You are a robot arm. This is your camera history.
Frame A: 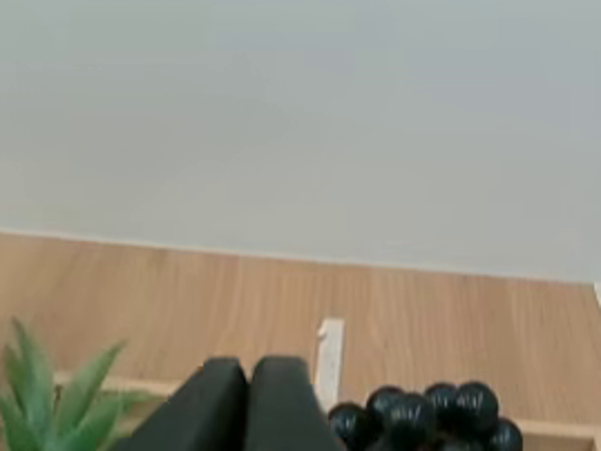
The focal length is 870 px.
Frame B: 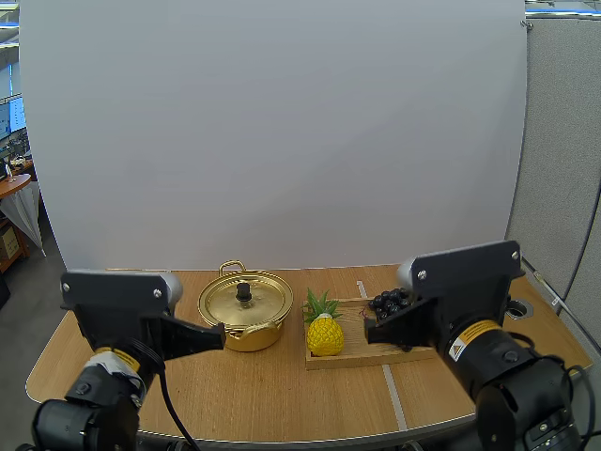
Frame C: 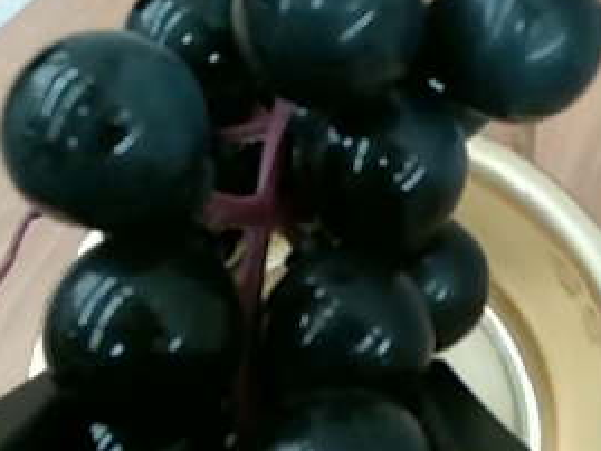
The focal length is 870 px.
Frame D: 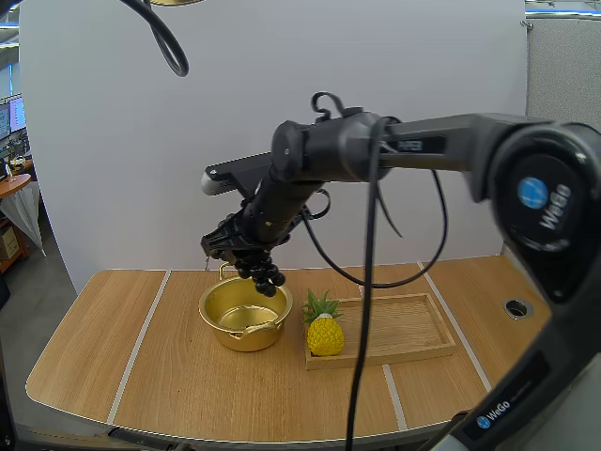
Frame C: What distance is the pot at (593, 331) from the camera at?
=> Around 0.226 m.
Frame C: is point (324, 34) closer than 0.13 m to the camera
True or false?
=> True.
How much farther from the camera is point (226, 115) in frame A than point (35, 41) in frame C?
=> 0.149 m.
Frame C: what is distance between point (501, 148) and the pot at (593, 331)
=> Around 0.056 m.
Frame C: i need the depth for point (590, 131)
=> Around 0.321 m.
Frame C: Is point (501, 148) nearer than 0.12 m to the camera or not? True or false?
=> False.
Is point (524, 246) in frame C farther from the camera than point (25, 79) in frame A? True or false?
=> False.
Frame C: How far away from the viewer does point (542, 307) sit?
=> Around 0.230 m.
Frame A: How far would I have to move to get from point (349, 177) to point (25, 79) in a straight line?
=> Around 0.195 m.
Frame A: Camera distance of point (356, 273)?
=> Around 0.534 m.
